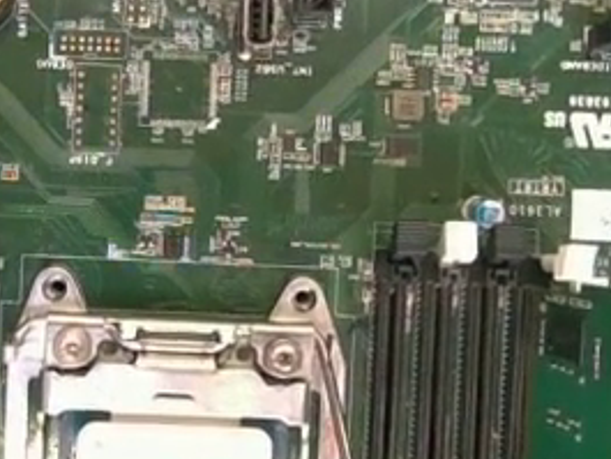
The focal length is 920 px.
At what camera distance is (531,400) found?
0.686 ft

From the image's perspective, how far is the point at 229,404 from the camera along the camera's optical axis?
199 millimetres

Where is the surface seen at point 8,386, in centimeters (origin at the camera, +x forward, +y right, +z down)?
(19.7, -6.6, 3.5)

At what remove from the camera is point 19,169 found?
0.198 m

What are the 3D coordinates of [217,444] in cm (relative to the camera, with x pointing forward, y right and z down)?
(19.9, -1.9, 4.6)

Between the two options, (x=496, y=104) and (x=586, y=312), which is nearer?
(x=586, y=312)

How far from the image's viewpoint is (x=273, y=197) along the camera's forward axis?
20.7 cm

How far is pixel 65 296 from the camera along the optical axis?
19.9 centimetres

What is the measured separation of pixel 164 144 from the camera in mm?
203

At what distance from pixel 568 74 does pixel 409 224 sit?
5.2 centimetres

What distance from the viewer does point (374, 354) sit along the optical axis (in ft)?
0.686

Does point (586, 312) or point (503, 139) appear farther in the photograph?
point (503, 139)

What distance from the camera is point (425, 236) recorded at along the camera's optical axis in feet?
0.649

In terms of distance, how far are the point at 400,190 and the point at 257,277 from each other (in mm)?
38

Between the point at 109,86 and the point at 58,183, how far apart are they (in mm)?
25

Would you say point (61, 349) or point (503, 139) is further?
point (503, 139)

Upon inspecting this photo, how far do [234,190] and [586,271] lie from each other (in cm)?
7.5
